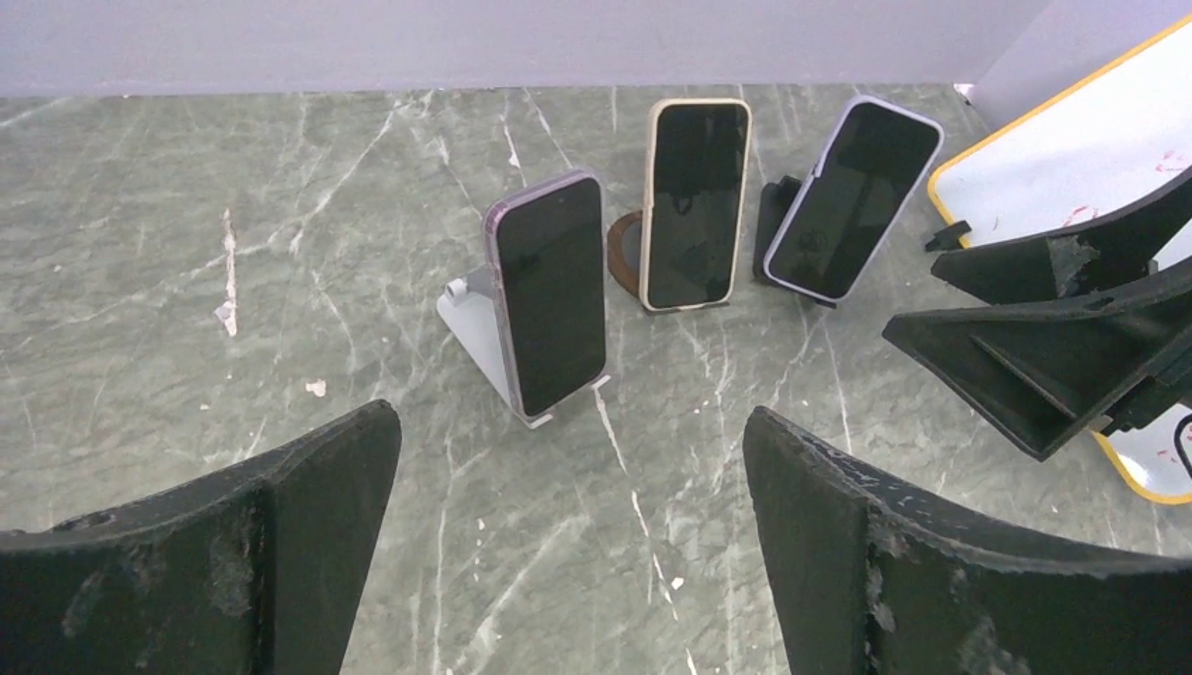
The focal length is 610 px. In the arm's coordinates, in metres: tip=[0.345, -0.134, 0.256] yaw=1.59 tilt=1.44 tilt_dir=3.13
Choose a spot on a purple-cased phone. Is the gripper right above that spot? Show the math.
Purple-cased phone: at (548, 296)
Spot straight below the gripper: (482, 586)
Gap right in the picture: about 0.014 m
Gap up in the picture: about 0.138 m
Picture right, in the arm's axes = (cos(yaw), sin(yaw)) = (cos(1.59), sin(1.59)) = (-0.019, 1.000)
Picture up, in the arm's axes = (-sin(yaw), cos(yaw)) = (-1.000, -0.019)
Move = gap right * picture right + gap up * picture up = 0.014 * (-0.019, 1.000) + 0.138 * (-1.000, -0.019) = (-0.138, 0.011) m
Target = tip + move = (0.345, -0.134) + (-0.138, 0.011) = (0.207, -0.123) m
Length of the move = sqrt((-0.138)^2 + 0.011^2) = 0.138 m
Lined up (within 0.02 m)? 0.138 >= 0.02, so no
